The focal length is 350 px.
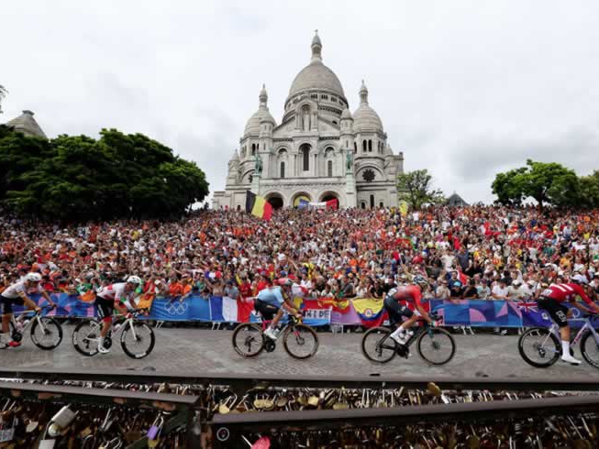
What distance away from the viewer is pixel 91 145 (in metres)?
33.2

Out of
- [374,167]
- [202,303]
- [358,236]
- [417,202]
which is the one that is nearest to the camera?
[202,303]

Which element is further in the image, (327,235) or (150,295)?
(327,235)

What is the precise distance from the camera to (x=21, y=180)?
32583 mm

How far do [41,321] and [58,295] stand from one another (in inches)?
194

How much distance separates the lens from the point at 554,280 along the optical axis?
914cm

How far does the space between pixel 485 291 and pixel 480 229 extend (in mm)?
9969

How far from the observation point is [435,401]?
2.65 m

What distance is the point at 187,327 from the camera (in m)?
11.9

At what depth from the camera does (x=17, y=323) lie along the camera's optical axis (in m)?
8.64

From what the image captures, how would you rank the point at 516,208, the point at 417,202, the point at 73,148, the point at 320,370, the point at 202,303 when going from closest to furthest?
1. the point at 320,370
2. the point at 202,303
3. the point at 516,208
4. the point at 73,148
5. the point at 417,202

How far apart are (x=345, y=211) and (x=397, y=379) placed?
29.0m

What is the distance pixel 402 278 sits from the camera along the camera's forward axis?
489 inches

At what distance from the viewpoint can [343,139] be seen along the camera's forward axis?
5996cm

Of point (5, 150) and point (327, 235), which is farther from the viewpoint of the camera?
point (5, 150)

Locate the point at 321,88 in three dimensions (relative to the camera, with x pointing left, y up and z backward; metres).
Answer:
(-4.80, 29.39, -74.64)

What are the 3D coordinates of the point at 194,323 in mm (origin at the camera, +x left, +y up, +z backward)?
(3558, -3362, -11935)

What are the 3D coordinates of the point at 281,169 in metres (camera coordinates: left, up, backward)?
(3.22, 9.91, -61.90)

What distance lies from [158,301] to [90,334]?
4259 mm

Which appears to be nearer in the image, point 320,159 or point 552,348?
point 552,348

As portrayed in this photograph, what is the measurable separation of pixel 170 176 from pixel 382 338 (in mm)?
37445

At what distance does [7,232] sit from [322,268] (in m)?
24.2

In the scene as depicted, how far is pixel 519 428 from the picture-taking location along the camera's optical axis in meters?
2.02
